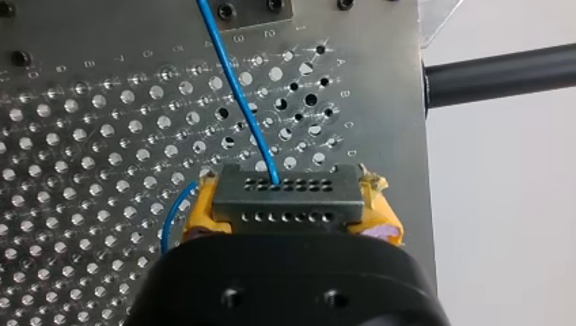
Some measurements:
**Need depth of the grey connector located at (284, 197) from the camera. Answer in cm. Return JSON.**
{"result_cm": 12}

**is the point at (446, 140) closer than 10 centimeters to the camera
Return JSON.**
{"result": false}

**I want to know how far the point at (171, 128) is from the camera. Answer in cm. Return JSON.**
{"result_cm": 28}

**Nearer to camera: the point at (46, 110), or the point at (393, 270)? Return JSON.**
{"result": "point at (393, 270)"}

